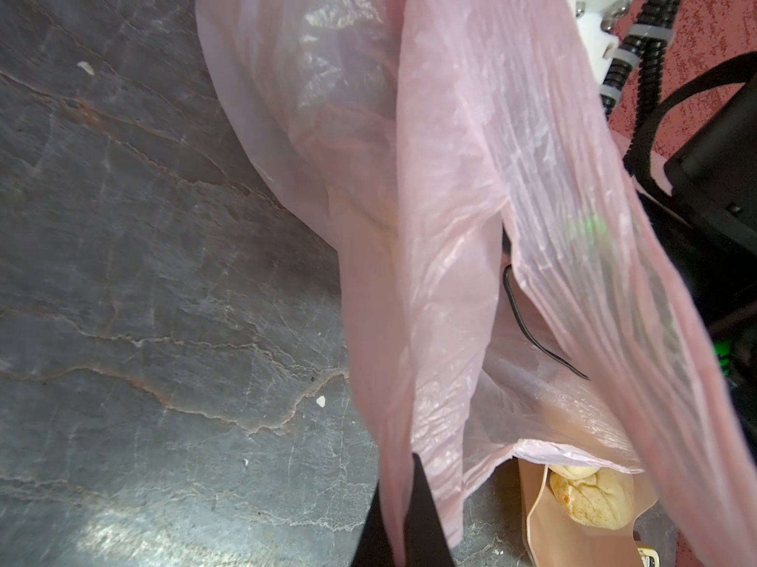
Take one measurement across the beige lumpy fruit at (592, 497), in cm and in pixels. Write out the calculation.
Actual span ≈ 7.3 cm
Opposite edges: (553, 495), (634, 500)
Span in pixels = √((634 - 553)² + (500 - 495)²) = 81 px
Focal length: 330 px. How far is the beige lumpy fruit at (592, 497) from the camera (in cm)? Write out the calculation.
Distance from the camera = focal length × actual span / span in pixels = 330 × 7.3 / 81 = 29.7 cm
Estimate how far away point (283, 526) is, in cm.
18.2
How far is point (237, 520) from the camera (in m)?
0.17
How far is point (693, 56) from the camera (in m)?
0.45
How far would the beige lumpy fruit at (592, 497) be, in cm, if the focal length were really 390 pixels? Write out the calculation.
Distance from the camera = focal length × actual span / span in pixels = 390 × 7.3 / 81 = 35.1 cm
